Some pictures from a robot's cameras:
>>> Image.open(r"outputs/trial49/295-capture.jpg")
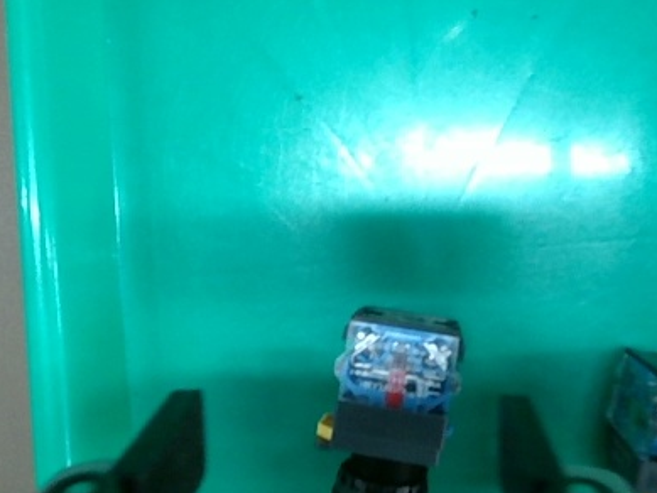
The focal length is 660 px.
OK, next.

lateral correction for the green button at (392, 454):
0.01m right
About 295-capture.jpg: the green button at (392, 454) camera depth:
0.19m
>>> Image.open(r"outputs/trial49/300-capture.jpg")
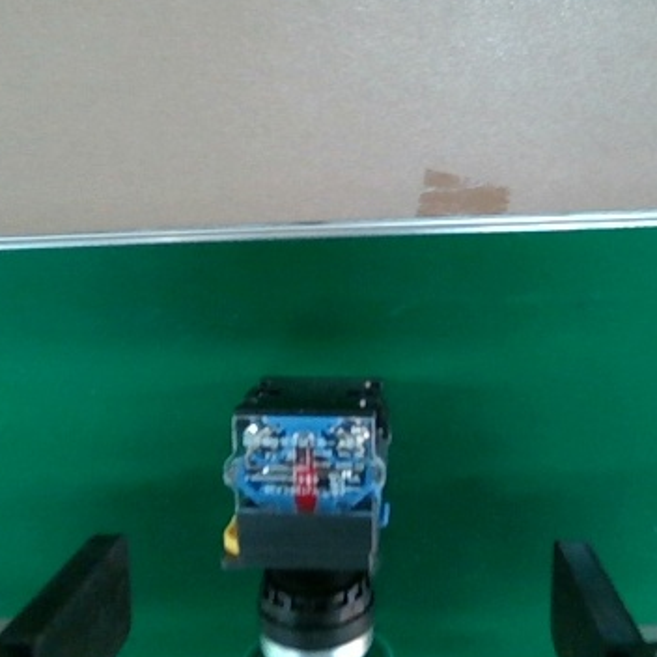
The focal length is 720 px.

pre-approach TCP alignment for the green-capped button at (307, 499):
0.01m left, 0.02m up
